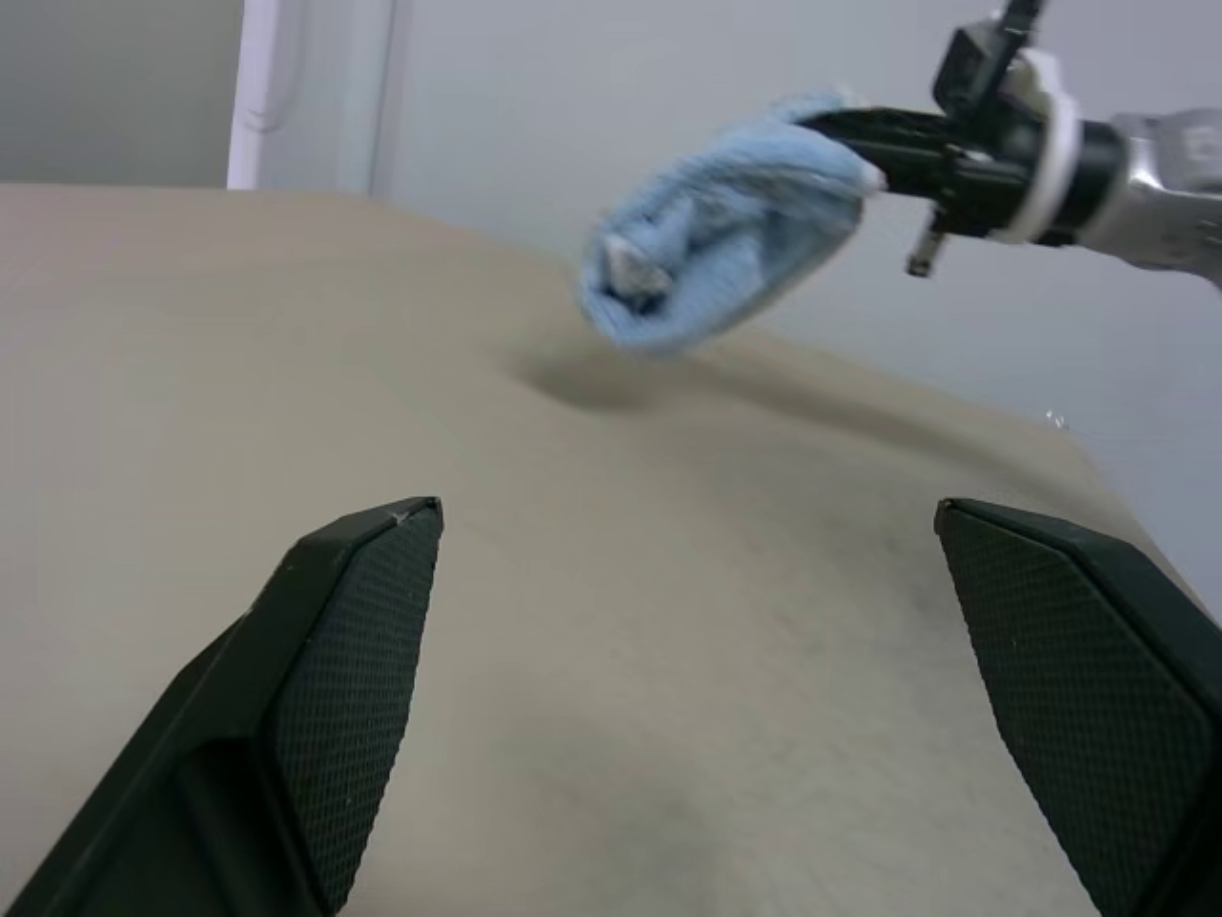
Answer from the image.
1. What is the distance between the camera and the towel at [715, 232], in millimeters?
It's roughly 335 mm from the lens.
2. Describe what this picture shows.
Two dark textured gripper jaws are in the foreground over a bare beige surface, while another robot arm at the upper right holds a light blue cloth in front of a pale wall.
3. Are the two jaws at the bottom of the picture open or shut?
Wide open
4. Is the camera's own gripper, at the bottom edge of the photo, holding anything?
No, there is nothing between its two dark jaws.
